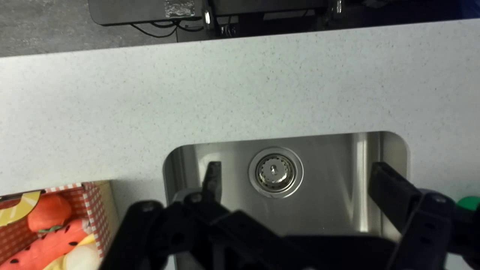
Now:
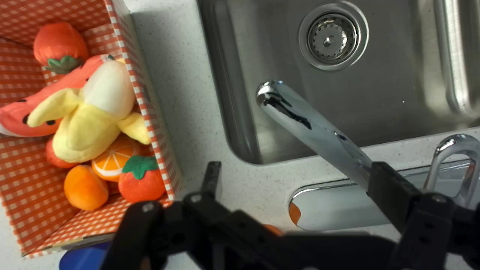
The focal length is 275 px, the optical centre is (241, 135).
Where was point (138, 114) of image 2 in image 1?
out of view
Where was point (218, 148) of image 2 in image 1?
out of view
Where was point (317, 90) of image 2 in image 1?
[259, 211]
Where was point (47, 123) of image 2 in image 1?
out of view
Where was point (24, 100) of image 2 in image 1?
[17, 261]
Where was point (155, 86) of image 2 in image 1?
hidden
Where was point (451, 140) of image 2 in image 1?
out of view
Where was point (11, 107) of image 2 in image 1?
out of view
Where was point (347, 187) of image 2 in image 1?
out of view
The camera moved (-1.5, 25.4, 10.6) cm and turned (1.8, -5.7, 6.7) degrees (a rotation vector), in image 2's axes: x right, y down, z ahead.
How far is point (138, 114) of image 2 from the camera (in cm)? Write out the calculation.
Match in image 1: out of view, so can't triangulate
Estimated depth: about 30.1 cm
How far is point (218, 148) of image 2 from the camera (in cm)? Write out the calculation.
Match in image 1: out of view, so can't triangulate
Estimated depth: about 35.6 cm
